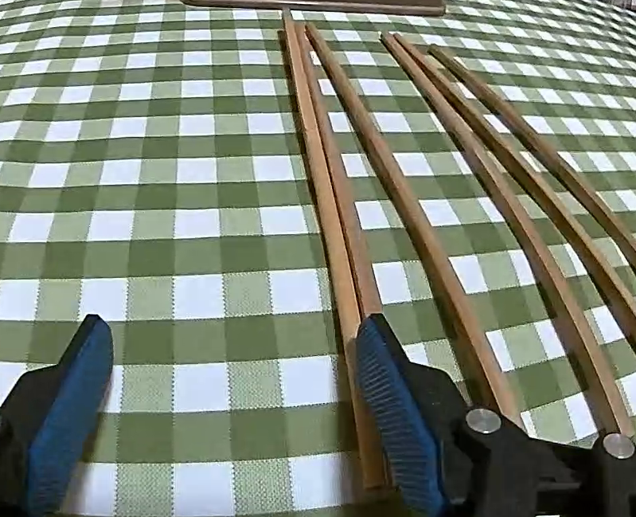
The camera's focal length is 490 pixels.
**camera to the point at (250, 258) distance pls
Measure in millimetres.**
153mm

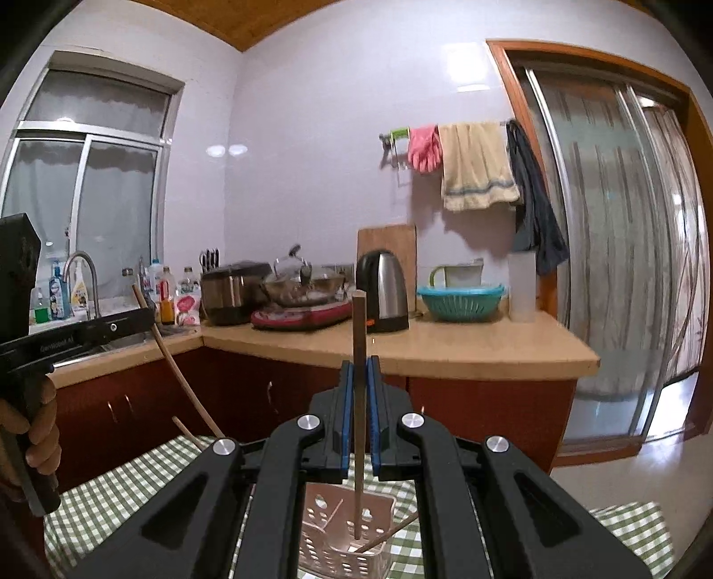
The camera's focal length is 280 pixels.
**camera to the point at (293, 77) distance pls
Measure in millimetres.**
1223mm

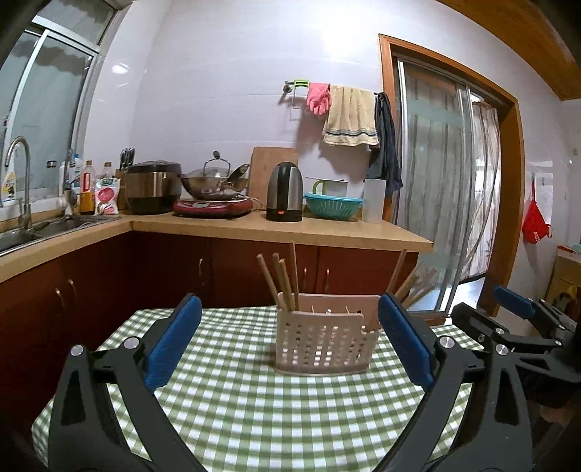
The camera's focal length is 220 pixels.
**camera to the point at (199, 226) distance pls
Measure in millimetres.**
697mm

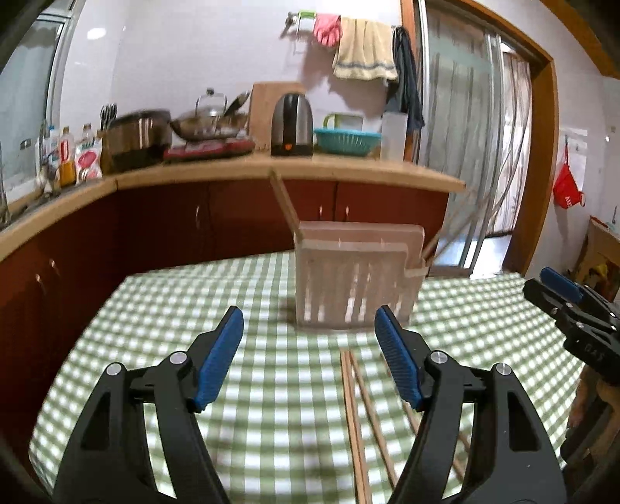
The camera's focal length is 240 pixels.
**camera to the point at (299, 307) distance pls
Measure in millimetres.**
314mm

